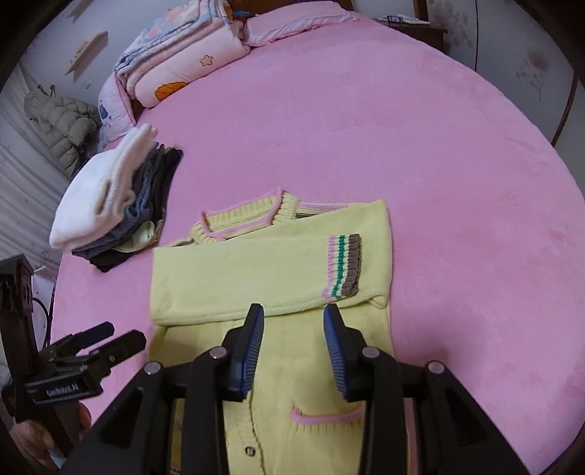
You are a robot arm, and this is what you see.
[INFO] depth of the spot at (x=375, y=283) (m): 0.206
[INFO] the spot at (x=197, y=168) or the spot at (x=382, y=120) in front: spot at (x=382, y=120)
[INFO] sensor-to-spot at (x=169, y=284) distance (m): 0.286
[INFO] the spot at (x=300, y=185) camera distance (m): 0.299
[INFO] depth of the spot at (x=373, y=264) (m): 0.217
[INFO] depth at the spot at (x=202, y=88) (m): 0.674
